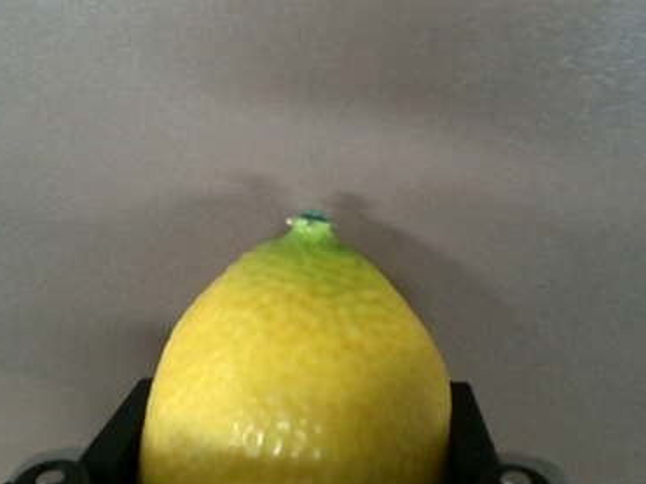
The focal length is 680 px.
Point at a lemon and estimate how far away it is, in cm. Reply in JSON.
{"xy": [295, 428], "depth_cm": 11.2}
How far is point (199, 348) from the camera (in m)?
0.125
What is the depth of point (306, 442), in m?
0.111
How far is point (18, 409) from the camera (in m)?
0.178
